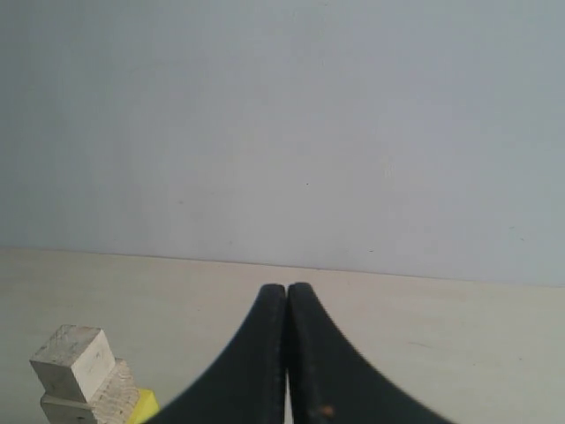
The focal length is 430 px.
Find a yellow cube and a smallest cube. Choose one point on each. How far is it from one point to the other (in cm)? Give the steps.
Yellow cube: at (146, 406), depth ≈ 40.5 cm
Smallest cube: at (75, 360), depth ≈ 33.0 cm
Gap across the image ≈ 7.7 cm
Depth gap = 40.5 - 33.0 = 7.5 cm
Straight-line distance = √(gap across the image² + depth gap²) = √(7.7² + 7.5²) = 10.7 cm
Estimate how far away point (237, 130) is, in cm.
65.4
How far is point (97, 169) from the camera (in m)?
0.777
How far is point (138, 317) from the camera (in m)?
0.696
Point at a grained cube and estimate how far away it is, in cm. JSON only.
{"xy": [104, 401], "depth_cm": 35.7}
